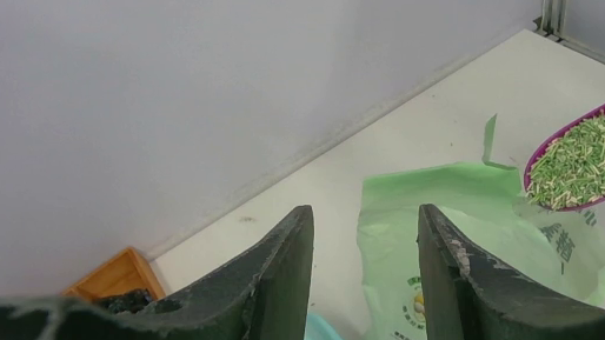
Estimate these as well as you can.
Prompt: left or right of the jaws: the bag located at [397, 279]
Response: right

Prompt: Is the bag located at [397, 279] beyond where the jaws end up after a 20 centimetres advance along their pointing direction? Return a boolean.
Response: False

